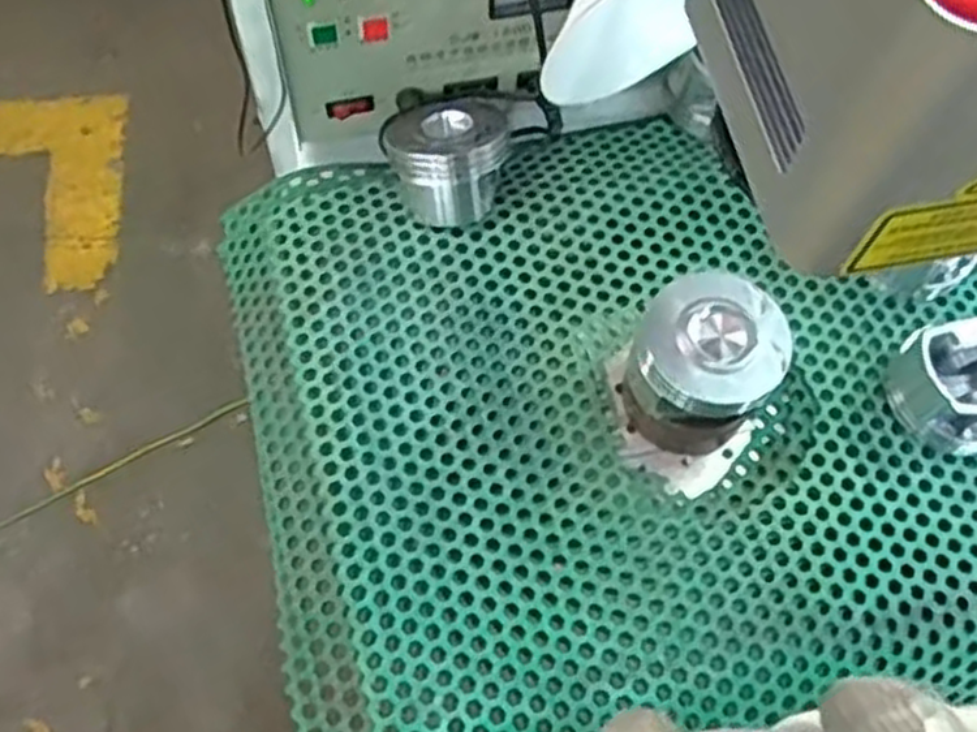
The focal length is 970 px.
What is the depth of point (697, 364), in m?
0.487
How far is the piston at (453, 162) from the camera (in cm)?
59.9
